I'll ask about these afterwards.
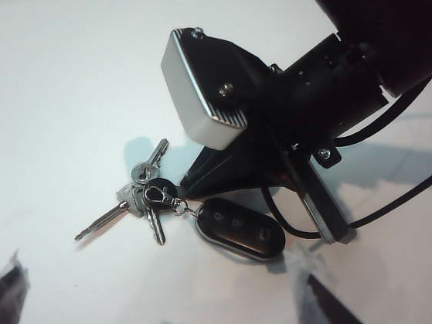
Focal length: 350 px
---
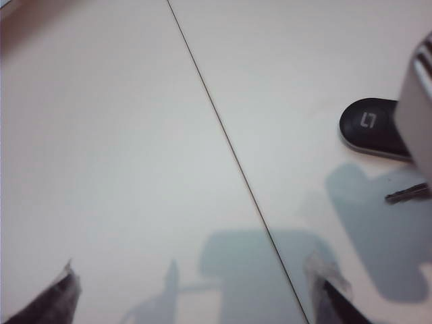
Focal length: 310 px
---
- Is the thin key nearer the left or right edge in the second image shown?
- Right
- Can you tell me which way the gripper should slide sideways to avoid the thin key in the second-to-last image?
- Right
